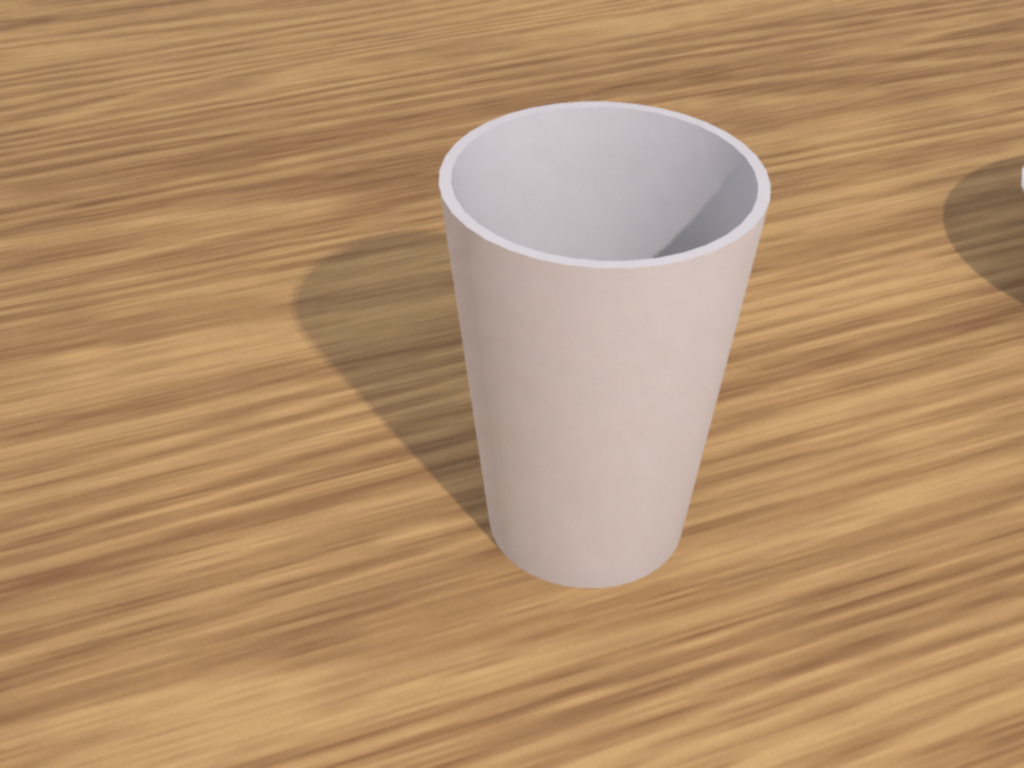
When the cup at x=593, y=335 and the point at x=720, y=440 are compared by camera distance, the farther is the point at x=720, y=440.
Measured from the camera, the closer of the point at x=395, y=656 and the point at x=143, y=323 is the point at x=395, y=656.
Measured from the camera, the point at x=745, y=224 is 0.33 m away.
